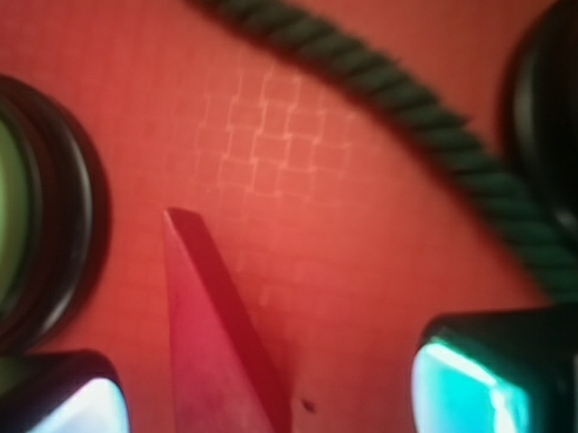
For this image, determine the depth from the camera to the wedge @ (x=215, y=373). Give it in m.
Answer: 0.074 metres
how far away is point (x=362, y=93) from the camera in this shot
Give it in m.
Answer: 0.107 metres
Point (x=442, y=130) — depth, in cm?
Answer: 10.1 centimetres
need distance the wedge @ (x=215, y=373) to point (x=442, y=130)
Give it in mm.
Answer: 80 millimetres
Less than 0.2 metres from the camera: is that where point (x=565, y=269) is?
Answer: Yes
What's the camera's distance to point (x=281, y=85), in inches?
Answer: 4.4 inches
